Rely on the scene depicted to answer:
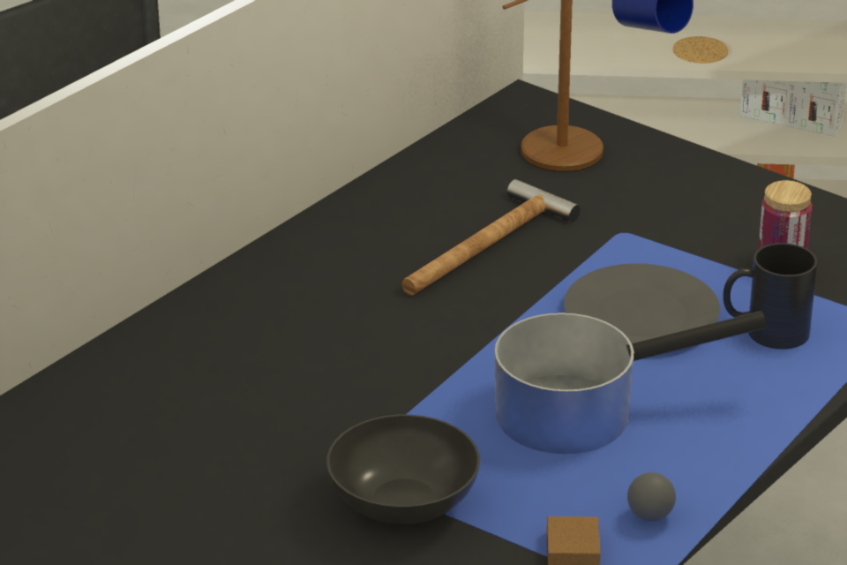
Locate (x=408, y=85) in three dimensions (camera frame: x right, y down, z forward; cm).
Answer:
(-2.3, -28.8, 350.2)

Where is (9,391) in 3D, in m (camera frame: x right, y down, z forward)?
(-0.524, 0.138, 3.029)

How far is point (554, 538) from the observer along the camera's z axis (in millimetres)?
2737

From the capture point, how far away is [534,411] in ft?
9.475

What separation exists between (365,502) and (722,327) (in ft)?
1.692

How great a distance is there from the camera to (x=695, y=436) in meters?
2.941

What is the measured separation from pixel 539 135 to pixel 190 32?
67.8 centimetres

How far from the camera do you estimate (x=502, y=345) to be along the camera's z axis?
116.74 inches

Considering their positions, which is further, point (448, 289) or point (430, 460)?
point (448, 289)

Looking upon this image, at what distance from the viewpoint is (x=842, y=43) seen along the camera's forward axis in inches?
161.59

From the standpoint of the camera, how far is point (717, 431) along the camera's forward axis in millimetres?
2950

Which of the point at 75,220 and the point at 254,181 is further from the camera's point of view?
the point at 254,181

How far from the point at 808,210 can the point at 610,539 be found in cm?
63.8

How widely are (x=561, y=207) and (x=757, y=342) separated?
1.285ft

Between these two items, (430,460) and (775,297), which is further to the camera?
(775,297)

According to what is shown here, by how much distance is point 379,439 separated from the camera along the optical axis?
288.0cm

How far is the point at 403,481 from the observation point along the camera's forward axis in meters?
2.860
